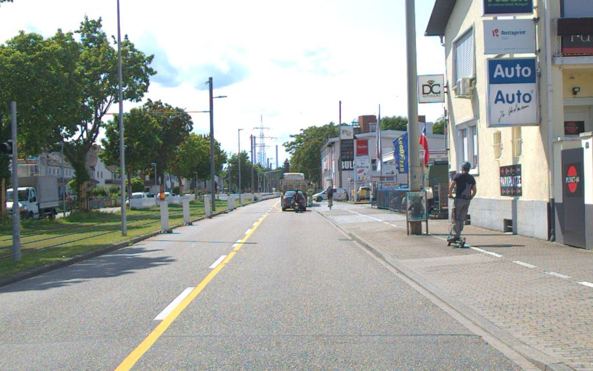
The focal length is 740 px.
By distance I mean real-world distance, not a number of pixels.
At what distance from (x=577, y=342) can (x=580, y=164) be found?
9500 mm

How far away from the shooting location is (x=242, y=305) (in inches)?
384

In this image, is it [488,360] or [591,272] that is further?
[591,272]

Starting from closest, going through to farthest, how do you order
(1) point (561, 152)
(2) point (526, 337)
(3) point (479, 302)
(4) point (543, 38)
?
1. (2) point (526, 337)
2. (3) point (479, 302)
3. (1) point (561, 152)
4. (4) point (543, 38)

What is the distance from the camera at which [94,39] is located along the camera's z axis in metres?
56.0

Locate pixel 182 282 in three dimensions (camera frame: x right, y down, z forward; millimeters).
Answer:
(-1881, 1517, 12302)

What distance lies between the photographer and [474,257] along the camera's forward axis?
15205mm

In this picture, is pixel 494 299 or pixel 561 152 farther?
pixel 561 152

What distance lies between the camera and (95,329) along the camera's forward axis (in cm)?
813

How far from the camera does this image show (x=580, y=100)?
1833 cm

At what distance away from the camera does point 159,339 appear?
7477mm

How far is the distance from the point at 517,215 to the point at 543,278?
901 centimetres

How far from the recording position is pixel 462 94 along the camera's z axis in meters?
24.4

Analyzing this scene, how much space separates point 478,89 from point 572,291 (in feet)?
48.5

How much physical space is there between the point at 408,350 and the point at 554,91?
1246 centimetres

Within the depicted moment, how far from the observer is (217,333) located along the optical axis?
306 inches

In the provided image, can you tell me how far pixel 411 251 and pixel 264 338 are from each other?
1027 cm

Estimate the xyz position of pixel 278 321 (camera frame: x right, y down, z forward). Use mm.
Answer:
(-198, 1455, 8338)

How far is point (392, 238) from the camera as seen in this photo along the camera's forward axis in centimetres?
2115

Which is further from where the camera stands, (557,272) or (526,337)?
(557,272)

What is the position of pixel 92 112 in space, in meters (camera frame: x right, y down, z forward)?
(-14.10, -4.79, 51.65)

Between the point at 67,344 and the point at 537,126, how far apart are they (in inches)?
554

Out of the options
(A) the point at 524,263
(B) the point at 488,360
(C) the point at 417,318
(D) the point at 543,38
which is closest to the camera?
(B) the point at 488,360
